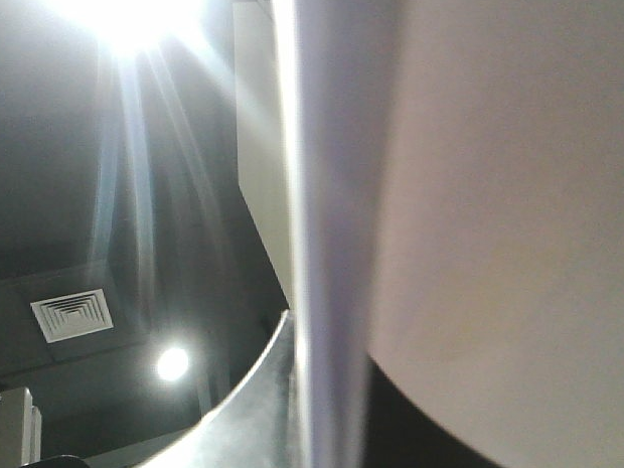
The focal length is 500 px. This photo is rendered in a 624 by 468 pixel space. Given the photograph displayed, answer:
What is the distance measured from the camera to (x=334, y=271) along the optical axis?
10.00 inches

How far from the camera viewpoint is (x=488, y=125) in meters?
0.280

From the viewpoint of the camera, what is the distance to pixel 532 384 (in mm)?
297

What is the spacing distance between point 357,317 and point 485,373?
114 mm

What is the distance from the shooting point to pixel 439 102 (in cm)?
29.4

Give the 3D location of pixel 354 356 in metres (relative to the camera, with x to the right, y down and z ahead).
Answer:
(0.008, 0.023, 0.094)

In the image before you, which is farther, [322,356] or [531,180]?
[531,180]

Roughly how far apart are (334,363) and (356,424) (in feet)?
0.063

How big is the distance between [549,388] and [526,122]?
15.0 centimetres

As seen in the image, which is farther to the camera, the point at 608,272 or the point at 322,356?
the point at 608,272

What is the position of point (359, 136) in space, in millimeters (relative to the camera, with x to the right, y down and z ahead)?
(24, -50, 253)

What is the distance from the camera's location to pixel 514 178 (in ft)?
0.904

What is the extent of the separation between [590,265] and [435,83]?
5.08 inches

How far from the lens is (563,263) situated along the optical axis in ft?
0.852

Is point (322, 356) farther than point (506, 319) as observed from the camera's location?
No

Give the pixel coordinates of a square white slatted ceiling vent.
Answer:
[71, 315]

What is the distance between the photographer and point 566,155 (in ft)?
0.817

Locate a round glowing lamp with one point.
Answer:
(171, 363)

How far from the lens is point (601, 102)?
9.07 inches
